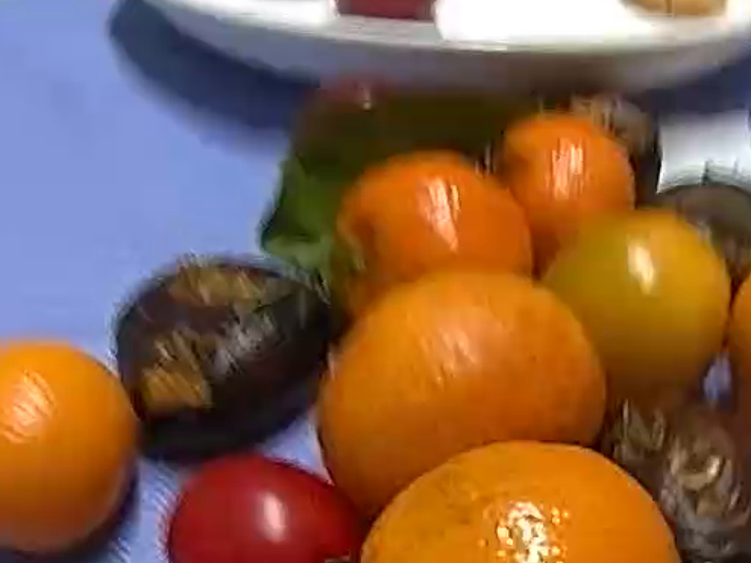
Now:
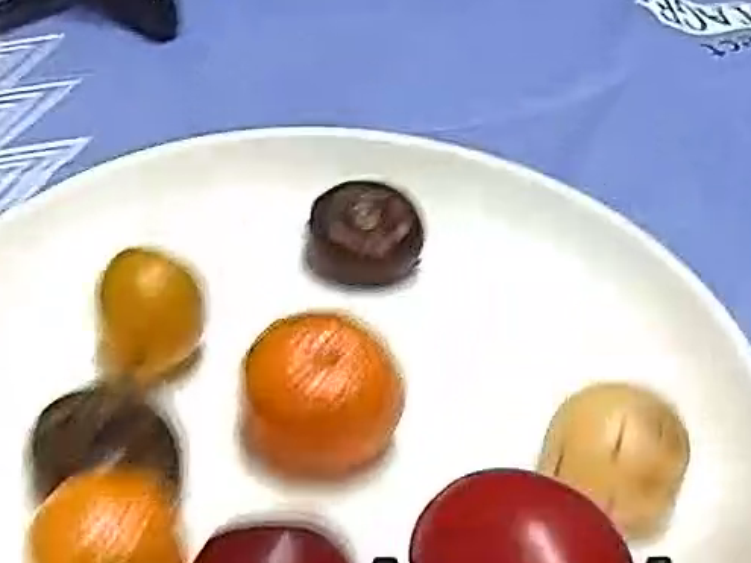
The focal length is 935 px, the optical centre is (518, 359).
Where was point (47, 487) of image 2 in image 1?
out of view
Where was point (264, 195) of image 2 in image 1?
out of view
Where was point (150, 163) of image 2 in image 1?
out of view
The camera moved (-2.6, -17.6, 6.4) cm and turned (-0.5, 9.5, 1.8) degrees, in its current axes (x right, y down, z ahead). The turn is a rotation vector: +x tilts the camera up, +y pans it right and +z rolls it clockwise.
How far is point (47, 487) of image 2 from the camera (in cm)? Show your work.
In image 1: out of view, so can't triangulate
Estimated depth ≈ 21.5 cm
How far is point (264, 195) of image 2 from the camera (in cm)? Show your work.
In image 1: out of view, so can't triangulate
Estimated depth ≈ 32.1 cm
